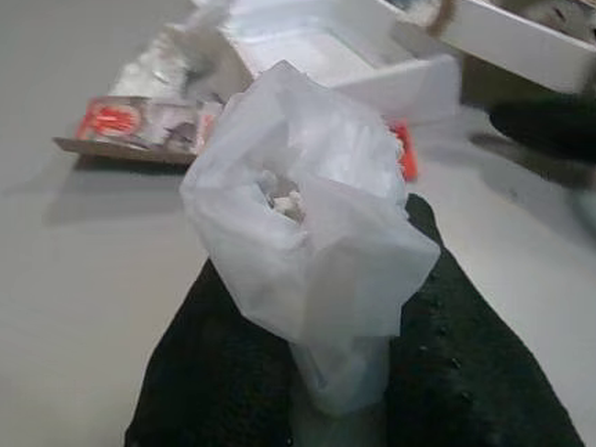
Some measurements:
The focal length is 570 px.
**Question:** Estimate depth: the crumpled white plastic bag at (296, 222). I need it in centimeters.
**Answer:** approximately 6.7 cm

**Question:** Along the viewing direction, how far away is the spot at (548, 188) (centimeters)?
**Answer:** approximately 23.4 cm

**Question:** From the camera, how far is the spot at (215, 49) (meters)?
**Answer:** approximately 0.287 m

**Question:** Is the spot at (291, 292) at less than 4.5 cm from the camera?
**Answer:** nope

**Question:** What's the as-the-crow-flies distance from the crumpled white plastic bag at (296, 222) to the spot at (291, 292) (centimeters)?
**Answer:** approximately 0.9 cm

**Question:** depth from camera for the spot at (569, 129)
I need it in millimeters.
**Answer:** approximately 215 mm

